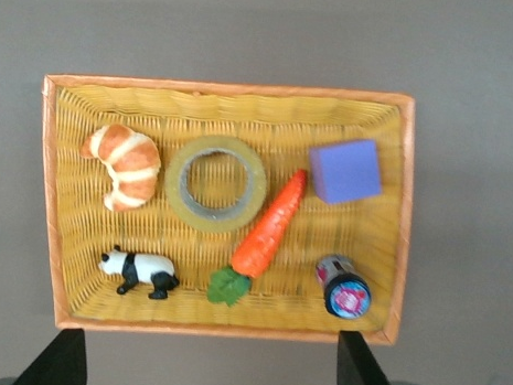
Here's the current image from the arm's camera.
If each had a box made to fit it snugly and you swapped their boxes, which would not fit in its new box, the tape or the basket located at (282, 120)?
Answer: the basket
Which side of the frame, left or right, would you cut away to lose the tape while keeping the croissant?
Answer: right
If the arm was aimed at the tape but stopped at the croissant, on which side of its target did it miss, right or left?
Answer: left
Would a sticker reading 'bigger of the pair' be misplaced if it went on the tape rather than the basket located at (282, 120)?
Answer: yes
